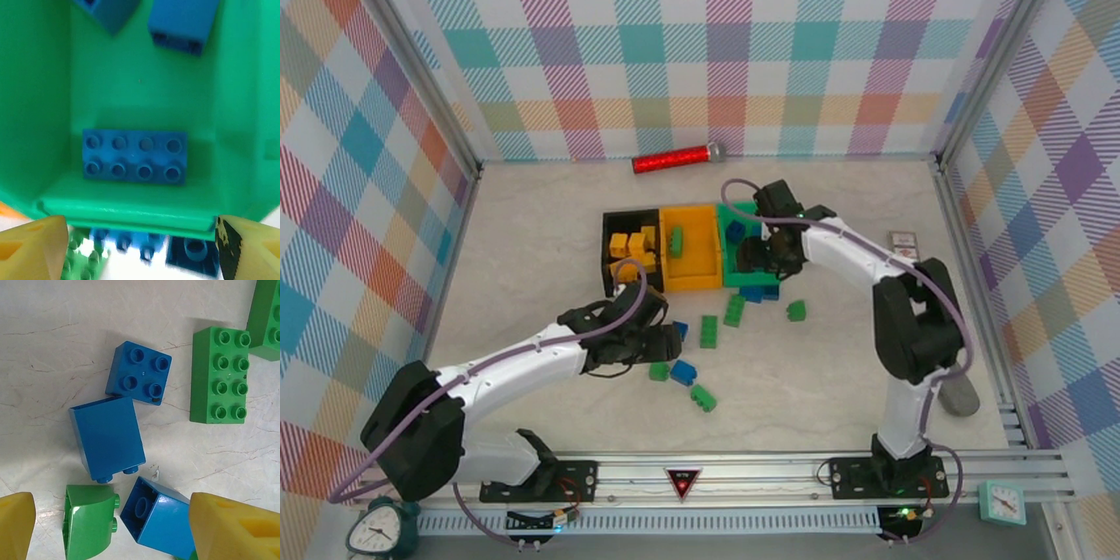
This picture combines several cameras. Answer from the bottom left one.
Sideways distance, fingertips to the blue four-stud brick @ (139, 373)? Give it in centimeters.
1.7 centimeters right
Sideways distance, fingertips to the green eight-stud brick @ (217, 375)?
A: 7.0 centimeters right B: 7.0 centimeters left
A
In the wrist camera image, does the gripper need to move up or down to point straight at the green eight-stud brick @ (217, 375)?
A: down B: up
B
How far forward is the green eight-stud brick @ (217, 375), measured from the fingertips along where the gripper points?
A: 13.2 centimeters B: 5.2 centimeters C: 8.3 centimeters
C
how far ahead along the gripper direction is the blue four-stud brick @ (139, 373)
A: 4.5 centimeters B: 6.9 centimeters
B
